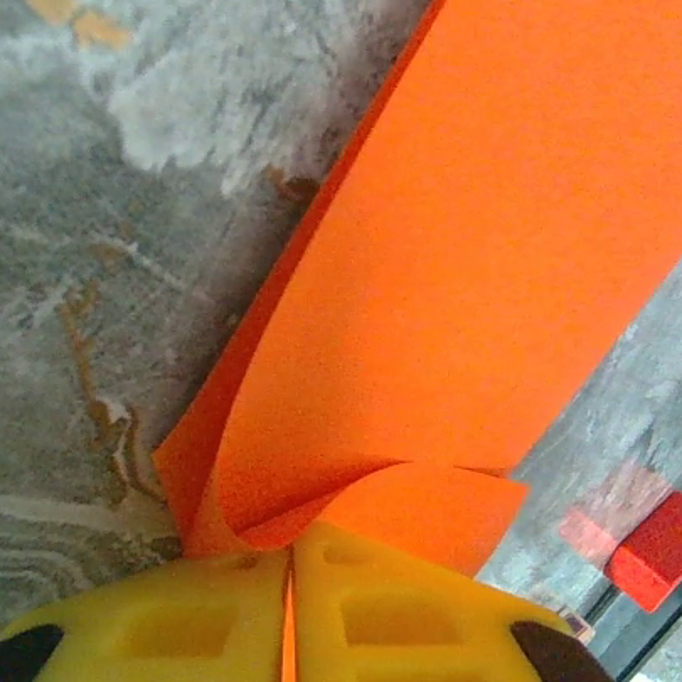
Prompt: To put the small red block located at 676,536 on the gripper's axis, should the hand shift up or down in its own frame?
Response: Down.

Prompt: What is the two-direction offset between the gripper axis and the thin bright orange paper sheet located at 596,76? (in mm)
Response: Right by 36 mm and up by 63 mm.

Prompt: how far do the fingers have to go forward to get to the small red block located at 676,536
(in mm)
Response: Approx. 199 mm.

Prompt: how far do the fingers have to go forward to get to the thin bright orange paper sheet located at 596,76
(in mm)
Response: Approx. 11 mm.

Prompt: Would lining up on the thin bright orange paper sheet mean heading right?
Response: Yep.

